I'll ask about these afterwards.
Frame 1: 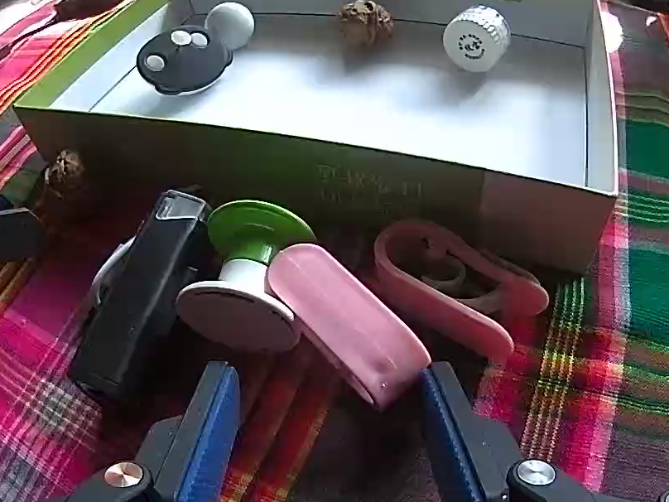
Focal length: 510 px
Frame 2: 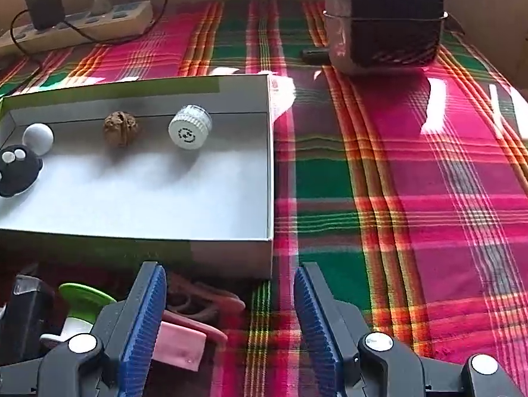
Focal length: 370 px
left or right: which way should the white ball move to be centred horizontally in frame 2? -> Right.
